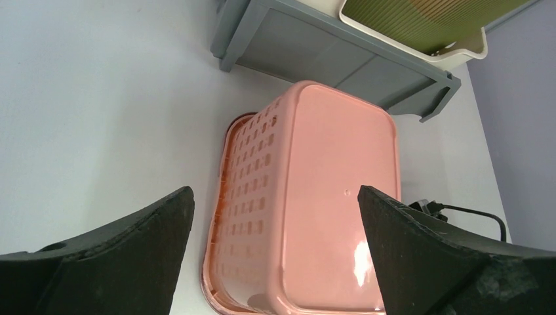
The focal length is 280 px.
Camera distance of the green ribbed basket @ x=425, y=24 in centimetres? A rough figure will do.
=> 38 centimetres
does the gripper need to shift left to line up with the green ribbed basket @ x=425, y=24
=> no
